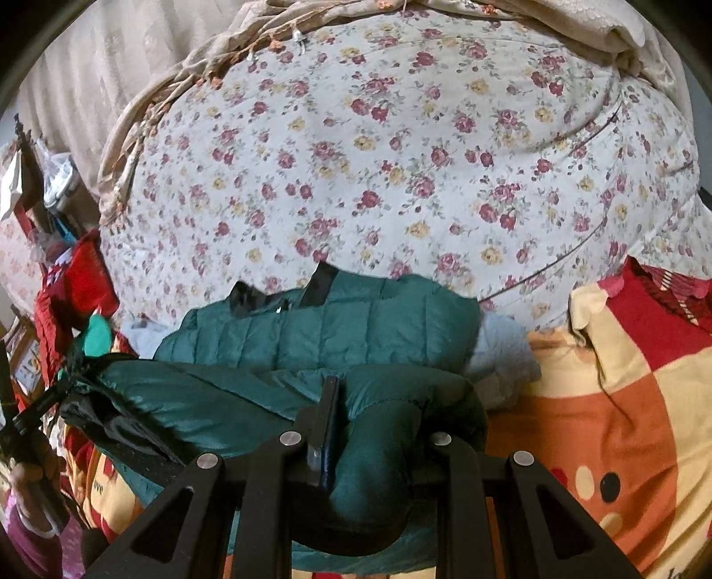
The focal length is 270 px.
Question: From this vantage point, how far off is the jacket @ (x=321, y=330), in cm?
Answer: About 27.6 cm.

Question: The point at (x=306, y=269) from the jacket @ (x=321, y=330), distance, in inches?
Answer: roughly 5.6 in

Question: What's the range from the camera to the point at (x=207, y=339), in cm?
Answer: 32.9 cm from the camera.

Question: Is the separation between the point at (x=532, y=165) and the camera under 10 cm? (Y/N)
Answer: N

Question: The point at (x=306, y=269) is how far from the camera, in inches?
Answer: Estimated at 15.3 in.

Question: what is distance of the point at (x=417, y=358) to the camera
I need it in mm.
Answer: Maybe 228 mm.

